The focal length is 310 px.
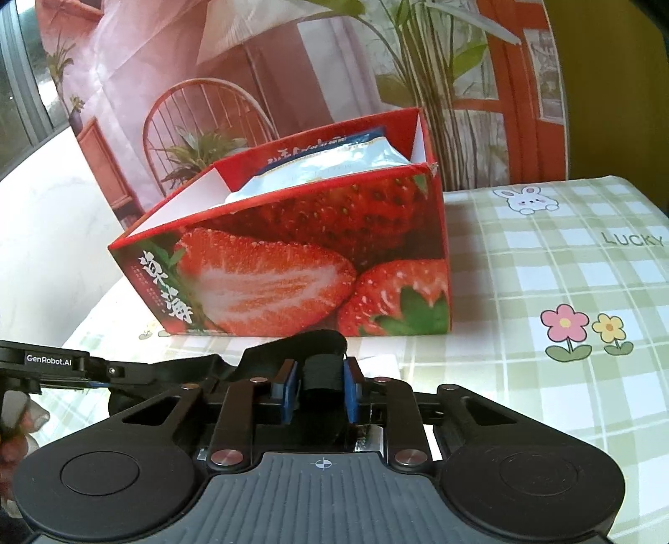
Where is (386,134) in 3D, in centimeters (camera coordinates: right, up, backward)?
(8.2, 19.0, -34.0)

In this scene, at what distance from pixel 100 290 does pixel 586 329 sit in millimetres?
1393

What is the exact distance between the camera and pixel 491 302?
22.9 centimetres

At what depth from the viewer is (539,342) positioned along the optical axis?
18.2 cm

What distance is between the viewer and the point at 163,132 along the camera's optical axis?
62.1 cm

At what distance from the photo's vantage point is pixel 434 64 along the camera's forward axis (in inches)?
13.89

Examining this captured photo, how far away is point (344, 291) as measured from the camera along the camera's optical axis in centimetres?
21.9

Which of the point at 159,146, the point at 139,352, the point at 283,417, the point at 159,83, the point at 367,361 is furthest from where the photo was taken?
the point at 159,146

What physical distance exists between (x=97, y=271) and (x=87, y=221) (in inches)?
8.19

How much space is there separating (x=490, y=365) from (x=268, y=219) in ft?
0.586

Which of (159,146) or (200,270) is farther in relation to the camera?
(159,146)

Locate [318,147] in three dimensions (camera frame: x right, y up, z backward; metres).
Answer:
(-0.001, 0.186, -0.374)

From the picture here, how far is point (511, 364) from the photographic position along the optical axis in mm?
181

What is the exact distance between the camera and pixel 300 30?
381 millimetres

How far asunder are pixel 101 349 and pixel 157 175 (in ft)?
1.773

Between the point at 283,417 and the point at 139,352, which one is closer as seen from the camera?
the point at 283,417

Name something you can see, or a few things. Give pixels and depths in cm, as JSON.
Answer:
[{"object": "chair", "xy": [209, 122], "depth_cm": 56.6}, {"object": "tablecloth", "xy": [564, 272], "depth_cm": 21.8}, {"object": "pale blue soft pack", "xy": [334, 167], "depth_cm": 26.1}]

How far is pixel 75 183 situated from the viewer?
34.31 inches
